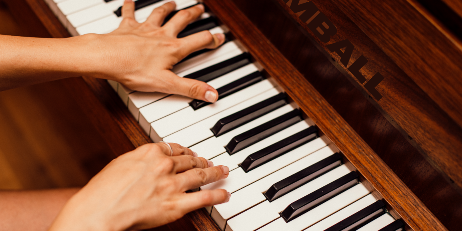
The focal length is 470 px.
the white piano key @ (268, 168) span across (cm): 2
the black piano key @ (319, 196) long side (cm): 9
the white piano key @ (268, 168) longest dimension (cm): 15
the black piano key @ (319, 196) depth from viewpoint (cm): 51
